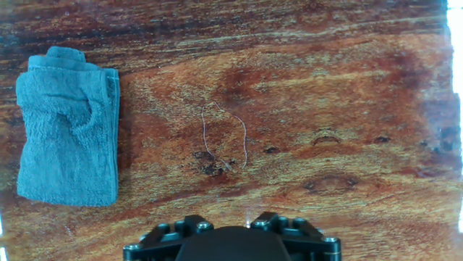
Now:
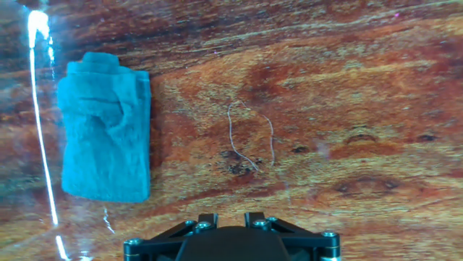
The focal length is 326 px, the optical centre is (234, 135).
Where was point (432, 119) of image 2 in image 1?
[386, 123]
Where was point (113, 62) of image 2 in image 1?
[79, 58]
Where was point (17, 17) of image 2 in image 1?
out of view
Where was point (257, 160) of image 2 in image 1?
[230, 161]
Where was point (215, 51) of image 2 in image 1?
[189, 53]
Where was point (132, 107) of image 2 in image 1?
[102, 106]
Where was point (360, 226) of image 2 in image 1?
[325, 221]
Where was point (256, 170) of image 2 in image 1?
[229, 170]
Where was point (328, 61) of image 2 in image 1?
[298, 68]
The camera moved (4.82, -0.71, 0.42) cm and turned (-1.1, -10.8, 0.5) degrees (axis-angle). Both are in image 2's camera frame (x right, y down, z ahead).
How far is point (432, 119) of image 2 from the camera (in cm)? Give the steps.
Match in image 1: (386, 123)
Lens distortion: small
With the camera's turn undone = (386, 123) rotated by (1.1, 10.8, -0.5) degrees = (469, 113)
Shift in x = 469 - 432 = 37 px
Pixels from centre = 469 - 234 = 235 px
Depth = (focal length * move right - pixels from centre * move ahead) / shift = (326 * 4.82 - 235 * 0.42) / 37 = (1571.32 - 98.7) / 37 = 1472.62 / 37 = 39.8 cm
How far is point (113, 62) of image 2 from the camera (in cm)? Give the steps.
Match in image 1: (79, 58)
Lens distortion: small
With the camera's turn undone = (79, 58) rotated by (1.1, 10.8, -0.5) degrees = (148, 58)
Shift in x = 148 - 113 = 35 px
Pixels from centre = 148 - 234 = -86 px
Depth = (focal length * move right - pixels from centre * move ahead) / shift = (326 * 4.82 - (-86) * 0.42) / 35 = (1571.32 - (-36.12)) / 35 = 1607.44 / 35 = 45.9 cm
